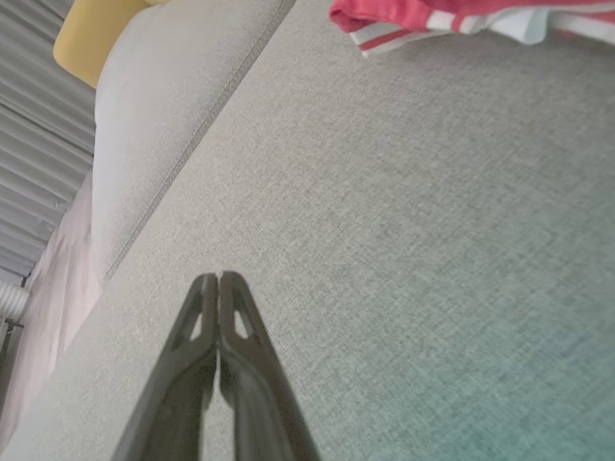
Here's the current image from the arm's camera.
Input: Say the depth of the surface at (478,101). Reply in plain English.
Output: It's roughly 6.8in from the lens.
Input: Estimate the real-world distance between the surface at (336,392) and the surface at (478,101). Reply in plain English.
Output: Estimated: 4.7in.
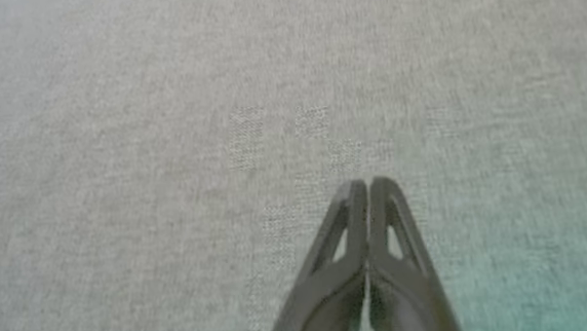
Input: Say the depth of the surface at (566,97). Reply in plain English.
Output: It's roughly 5.2in from the lens.
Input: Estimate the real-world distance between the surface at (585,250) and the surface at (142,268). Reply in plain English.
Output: Estimated: 4.5in.
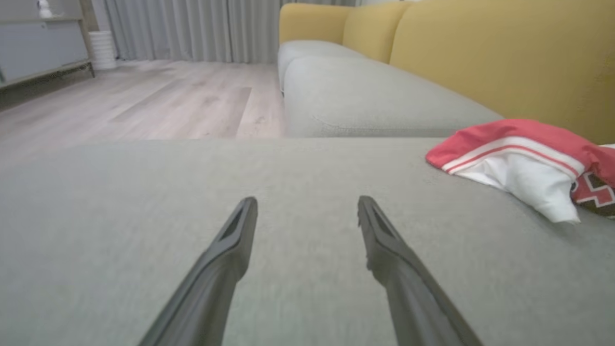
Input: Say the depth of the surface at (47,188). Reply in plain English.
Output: It's roughly 9.8in from the lens.
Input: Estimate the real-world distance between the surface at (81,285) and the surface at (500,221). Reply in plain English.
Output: Estimated: 13.0in.
